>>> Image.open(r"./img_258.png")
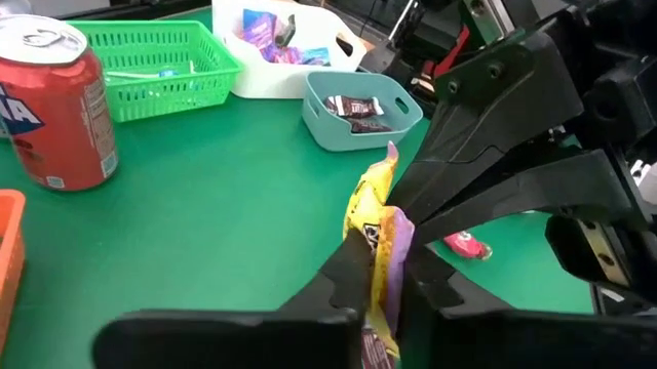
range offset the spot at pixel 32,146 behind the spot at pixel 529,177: 0.12 meters
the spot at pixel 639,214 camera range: 0.12 meters
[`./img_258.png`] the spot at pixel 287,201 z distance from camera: 0.35 meters
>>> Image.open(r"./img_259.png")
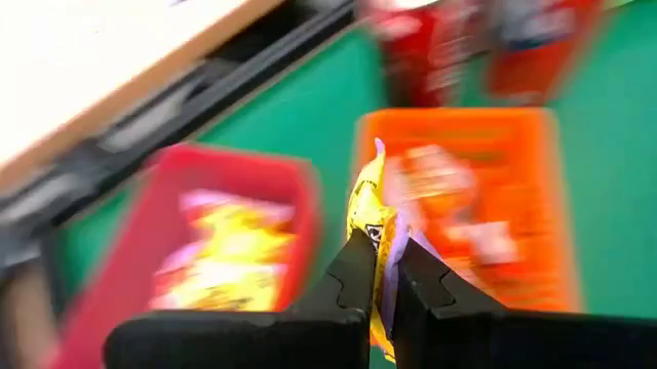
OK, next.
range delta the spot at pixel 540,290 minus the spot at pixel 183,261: -0.05 meters
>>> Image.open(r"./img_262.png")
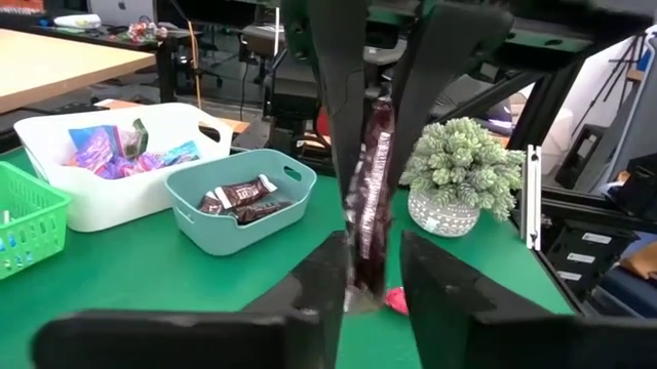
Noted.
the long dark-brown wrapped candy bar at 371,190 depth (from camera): 0.12 meters
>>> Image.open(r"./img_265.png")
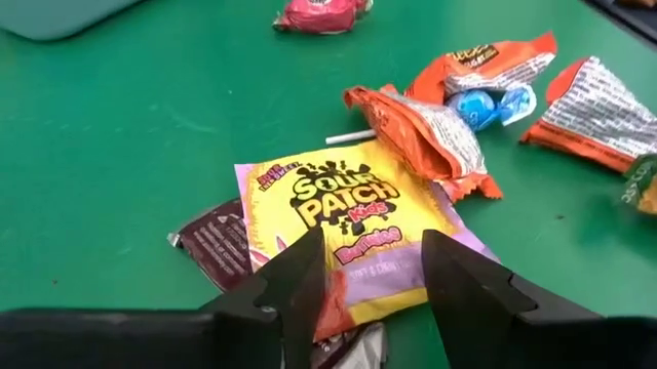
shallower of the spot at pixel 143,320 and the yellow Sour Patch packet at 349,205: The spot at pixel 143,320
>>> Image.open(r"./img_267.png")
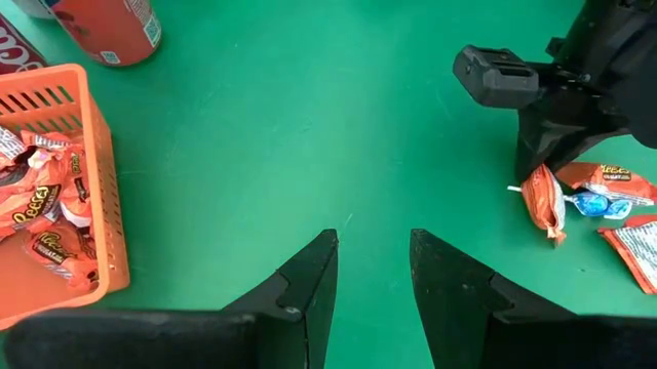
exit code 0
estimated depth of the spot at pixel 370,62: 0.31 meters
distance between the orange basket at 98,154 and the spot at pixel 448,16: 0.34 meters
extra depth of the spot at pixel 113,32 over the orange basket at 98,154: 0.04 meters
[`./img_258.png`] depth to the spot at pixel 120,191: 0.30 meters
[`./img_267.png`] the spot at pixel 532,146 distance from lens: 0.25 meters
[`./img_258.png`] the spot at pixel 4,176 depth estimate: 0.27 meters
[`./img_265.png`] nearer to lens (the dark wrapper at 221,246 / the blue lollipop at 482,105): The dark wrapper
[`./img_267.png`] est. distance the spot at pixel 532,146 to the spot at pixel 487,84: 0.09 meters
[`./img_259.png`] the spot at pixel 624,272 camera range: 0.22 meters
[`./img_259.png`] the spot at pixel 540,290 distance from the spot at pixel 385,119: 0.14 meters
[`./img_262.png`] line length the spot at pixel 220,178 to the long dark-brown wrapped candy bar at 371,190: 0.32 meters
